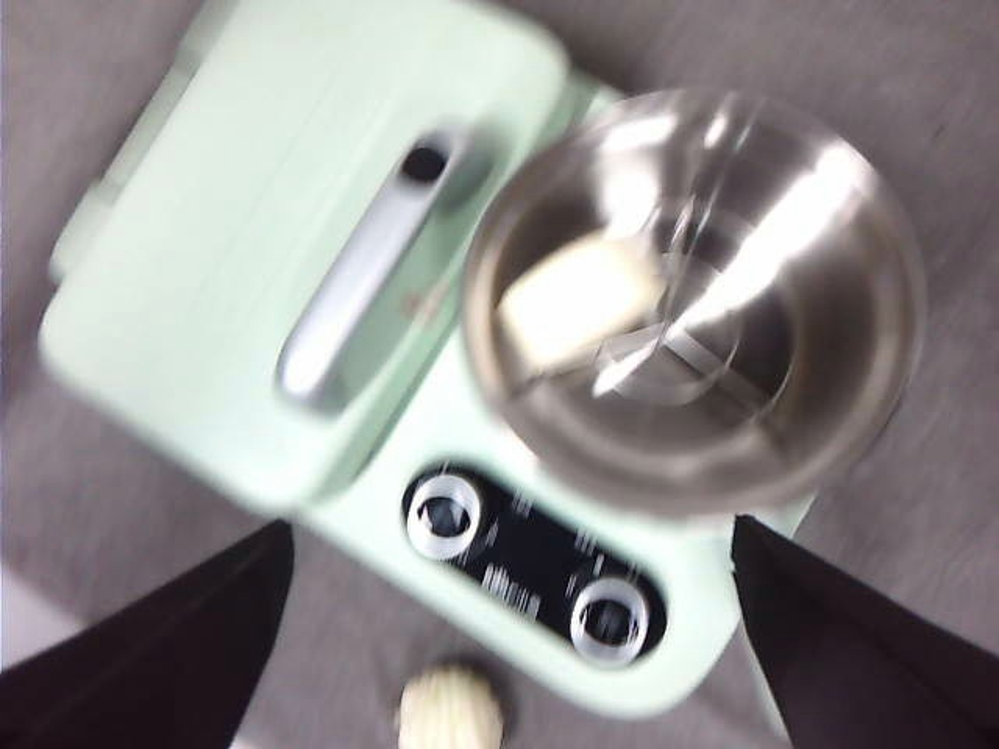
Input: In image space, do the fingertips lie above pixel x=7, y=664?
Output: Yep.
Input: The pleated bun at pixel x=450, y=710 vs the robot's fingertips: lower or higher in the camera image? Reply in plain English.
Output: The pleated bun at pixel x=450, y=710 is lower in the camera image.
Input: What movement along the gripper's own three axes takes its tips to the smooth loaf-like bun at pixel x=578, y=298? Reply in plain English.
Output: Roughly 0.9 inches to the right, 0.2 inches up and 5.6 inches forward.
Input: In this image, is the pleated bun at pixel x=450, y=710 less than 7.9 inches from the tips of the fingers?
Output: nope
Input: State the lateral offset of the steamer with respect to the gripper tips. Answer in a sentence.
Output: I'd say 4.2 inches to the right.
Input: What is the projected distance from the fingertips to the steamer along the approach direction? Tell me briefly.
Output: About 5.0 inches.
